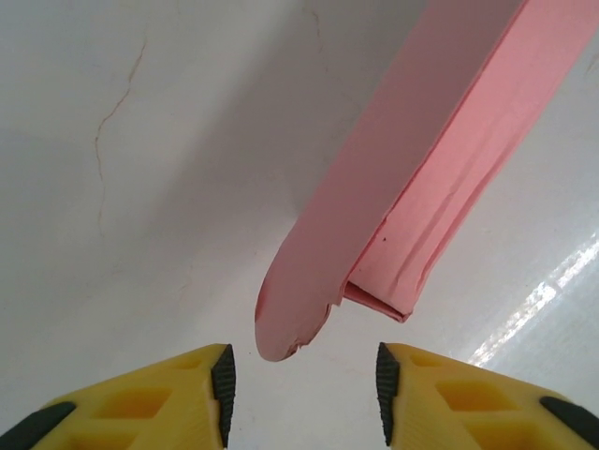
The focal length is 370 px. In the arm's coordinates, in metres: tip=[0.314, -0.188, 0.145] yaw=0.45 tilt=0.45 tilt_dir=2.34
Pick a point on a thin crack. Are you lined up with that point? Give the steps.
Thin crack: pixel (136, 65)
Spot straight below the gripper: (338, 277)
Gap right in the image ~ -0.124 m
Gap up in the image ~ 0.134 m
Image right, in the arm's axes = (cos(yaw), sin(yaw)) = (cos(0.45), sin(0.45)) = (0.900, 0.435)
Image up, in the arm's axes = (-sin(yaw), cos(yaw)) = (-0.435, 0.900)
Move = gap right * image right + gap up * image up = -0.124 * (0.900, 0.435) + 0.134 * (-0.435, 0.900) = (-0.170, 0.067) m
New position = tip + move = (0.314, -0.188) + (-0.170, 0.067) = (0.144, -0.121) m
Length of the move = sqrt((-0.170)**2 + 0.067**2) = 0.183 m
Lined up (within 0.02 m)? 0.183 >= 0.02, so no
